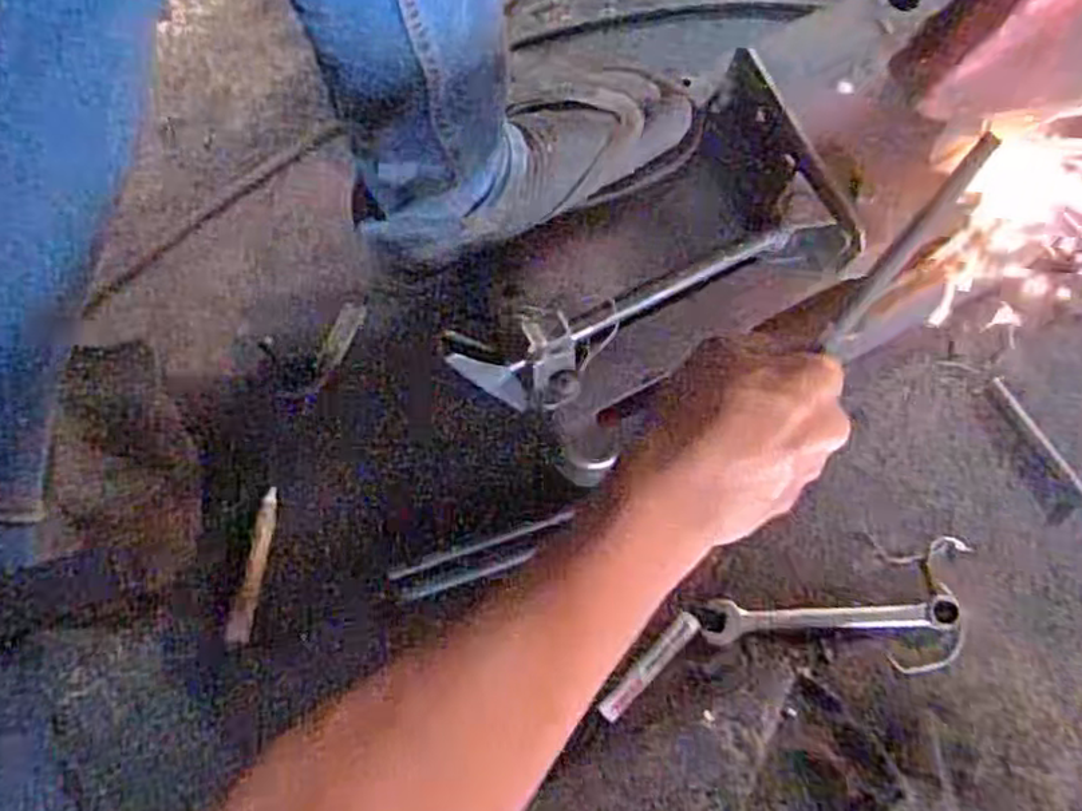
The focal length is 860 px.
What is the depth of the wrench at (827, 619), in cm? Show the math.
Opposite edges: (702, 626), (958, 624)
Real size across the line of sight ≈ 19.6 cm
Size in the image = sqrt((958 - 702)^2 + (626 - 624)^2) = 256 px
Depth = focal length * real size / size in the image = 860 * 19.6 / 256 = 65.8 cm
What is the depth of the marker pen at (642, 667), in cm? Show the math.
Opposite edges: (695, 616), (603, 718)
Real size across the line of sight ≈ 10.3 cm
Size in the image = sqrt((695 - 603)^2 + (718 - 616)^2) = 137 px
Depth = focal length * real size / size in the image = 860 * 10.3 / 137 = 64.7 cm
